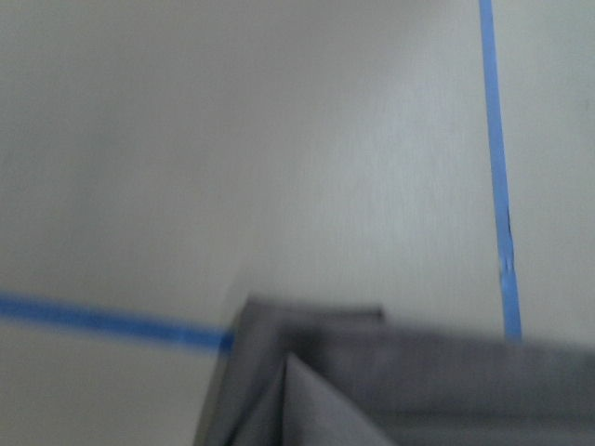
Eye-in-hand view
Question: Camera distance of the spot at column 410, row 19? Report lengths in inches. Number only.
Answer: 11.4

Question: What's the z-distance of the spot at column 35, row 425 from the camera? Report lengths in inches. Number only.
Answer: 6.5

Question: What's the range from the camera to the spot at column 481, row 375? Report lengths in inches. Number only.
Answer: 7.8

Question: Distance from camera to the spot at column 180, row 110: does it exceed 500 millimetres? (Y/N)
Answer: N

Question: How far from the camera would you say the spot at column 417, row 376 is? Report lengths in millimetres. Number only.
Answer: 194

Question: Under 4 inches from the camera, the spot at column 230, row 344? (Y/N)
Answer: N

